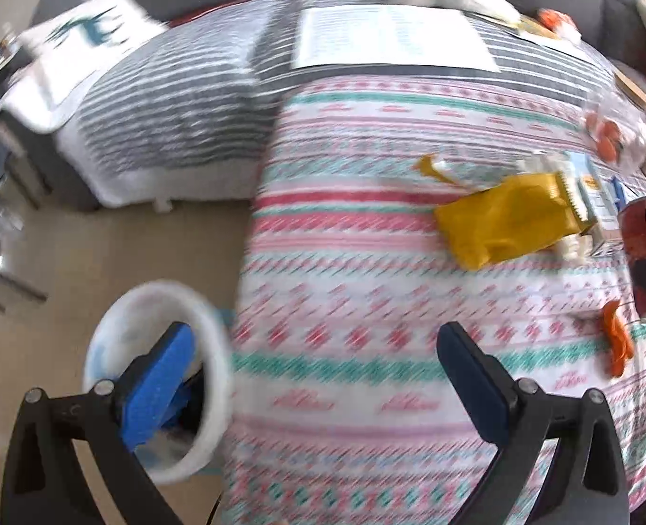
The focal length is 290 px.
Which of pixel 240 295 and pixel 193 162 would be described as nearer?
pixel 240 295

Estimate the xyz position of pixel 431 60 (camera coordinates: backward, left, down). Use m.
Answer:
(-0.308, -0.152, -0.274)

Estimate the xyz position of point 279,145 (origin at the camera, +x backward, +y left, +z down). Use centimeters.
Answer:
(-30.3, 4.9, -12.9)

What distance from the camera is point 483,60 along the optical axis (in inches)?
11.78

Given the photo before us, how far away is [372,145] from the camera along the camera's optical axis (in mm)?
284

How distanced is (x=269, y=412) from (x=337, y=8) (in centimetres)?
58.9

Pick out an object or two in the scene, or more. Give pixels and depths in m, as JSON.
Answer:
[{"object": "patterned bed", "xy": [350, 276], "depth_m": 0.221}, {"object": "yellow wrapper", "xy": [502, 220], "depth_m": 0.197}]

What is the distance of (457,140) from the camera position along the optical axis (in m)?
0.281

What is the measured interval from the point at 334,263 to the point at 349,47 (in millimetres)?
321

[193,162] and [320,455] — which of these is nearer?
[320,455]

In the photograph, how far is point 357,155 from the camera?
0.915 feet

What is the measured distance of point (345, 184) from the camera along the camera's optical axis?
0.862 feet

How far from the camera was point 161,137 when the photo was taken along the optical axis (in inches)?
17.72

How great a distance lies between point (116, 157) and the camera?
1.597 ft

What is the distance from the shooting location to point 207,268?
23.81 inches

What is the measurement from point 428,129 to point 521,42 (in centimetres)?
31.8

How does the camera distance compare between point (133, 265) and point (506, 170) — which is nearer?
point (506, 170)

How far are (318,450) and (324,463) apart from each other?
0.011 meters
